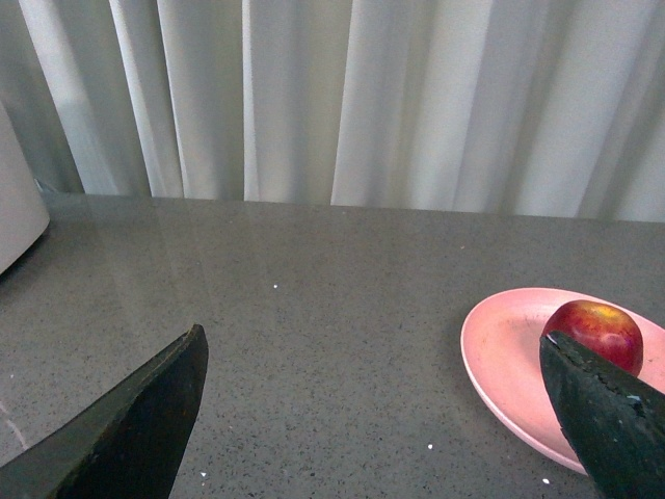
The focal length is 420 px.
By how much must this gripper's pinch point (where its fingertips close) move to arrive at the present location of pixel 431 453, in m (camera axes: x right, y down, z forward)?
(0.071, 0.138, 0.230)

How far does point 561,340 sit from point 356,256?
50.1 centimetres

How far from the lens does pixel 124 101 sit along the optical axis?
0.69 m

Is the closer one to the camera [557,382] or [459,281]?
[557,382]

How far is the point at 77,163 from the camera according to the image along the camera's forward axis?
747mm

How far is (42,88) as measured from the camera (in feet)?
2.28

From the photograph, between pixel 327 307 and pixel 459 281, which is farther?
pixel 459 281

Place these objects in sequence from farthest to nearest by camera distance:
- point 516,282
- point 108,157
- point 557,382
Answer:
point 108,157 → point 516,282 → point 557,382

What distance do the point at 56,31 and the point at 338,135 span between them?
44.1cm

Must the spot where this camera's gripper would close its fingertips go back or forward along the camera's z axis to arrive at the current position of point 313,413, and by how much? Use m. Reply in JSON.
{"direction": "forward", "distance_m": 0.263}

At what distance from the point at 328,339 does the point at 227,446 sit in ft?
0.49

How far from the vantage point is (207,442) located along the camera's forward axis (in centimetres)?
34.0

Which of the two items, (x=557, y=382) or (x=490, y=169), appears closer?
(x=557, y=382)

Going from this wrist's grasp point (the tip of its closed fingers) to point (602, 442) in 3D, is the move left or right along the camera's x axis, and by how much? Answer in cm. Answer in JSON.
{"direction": "right", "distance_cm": 4.4}

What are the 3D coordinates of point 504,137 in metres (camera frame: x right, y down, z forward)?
(0.270, -0.184, 0.645)

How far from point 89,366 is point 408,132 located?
0.55m

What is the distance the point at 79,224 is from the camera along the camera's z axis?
26.93 inches

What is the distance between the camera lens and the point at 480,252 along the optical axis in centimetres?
60.0

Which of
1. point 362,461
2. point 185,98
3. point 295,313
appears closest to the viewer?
point 362,461

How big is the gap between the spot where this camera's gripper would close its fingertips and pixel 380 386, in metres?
0.31

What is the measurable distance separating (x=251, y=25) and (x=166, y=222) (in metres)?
0.33

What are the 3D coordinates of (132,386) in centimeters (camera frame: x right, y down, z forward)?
(-3.7, 2.4, 7.7)

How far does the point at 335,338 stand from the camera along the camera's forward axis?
1.461 ft

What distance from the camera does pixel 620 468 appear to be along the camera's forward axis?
2.97 inches

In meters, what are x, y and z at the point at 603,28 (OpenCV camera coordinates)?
(0.366, -0.306, 0.554)

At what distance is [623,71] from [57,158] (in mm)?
937

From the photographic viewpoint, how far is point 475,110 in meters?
0.62
